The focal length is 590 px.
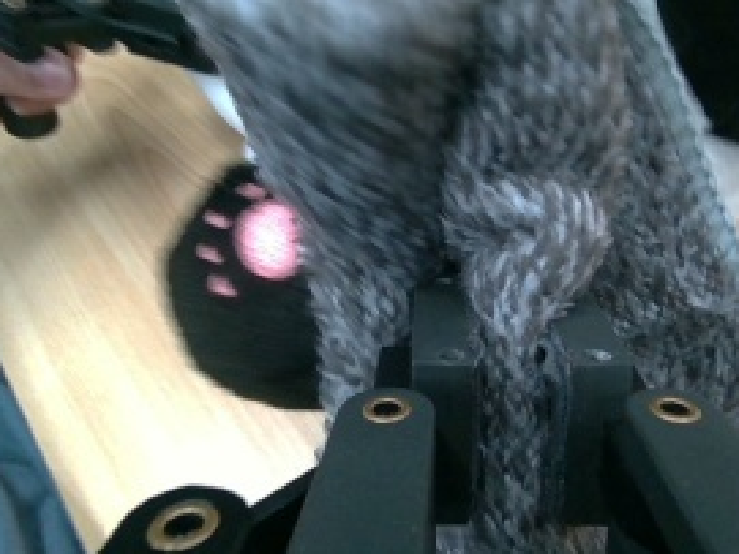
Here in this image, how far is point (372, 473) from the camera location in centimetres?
6.2

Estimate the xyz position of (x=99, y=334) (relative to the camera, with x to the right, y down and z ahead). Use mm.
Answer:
(-127, 27, 299)

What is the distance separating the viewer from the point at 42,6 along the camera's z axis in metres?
0.205

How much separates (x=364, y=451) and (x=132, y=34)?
0.197 meters

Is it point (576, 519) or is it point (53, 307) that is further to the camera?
point (53, 307)

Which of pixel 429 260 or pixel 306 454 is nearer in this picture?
pixel 429 260

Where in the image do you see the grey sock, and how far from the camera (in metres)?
(524,132), 0.084 metres

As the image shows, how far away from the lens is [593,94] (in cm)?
8.1

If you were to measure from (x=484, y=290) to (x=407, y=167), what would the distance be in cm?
2.2

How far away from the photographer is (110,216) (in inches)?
12.78

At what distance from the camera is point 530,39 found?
0.314 feet

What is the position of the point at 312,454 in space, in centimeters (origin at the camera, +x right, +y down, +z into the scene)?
(-2.0, 6.6, 22.4)

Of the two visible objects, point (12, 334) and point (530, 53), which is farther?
point (12, 334)

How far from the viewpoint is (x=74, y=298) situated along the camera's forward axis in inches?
12.41

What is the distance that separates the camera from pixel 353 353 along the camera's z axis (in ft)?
0.350

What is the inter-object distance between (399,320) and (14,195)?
0.344 m

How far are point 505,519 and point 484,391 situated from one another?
1.8cm

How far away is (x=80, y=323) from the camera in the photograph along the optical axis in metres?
0.307
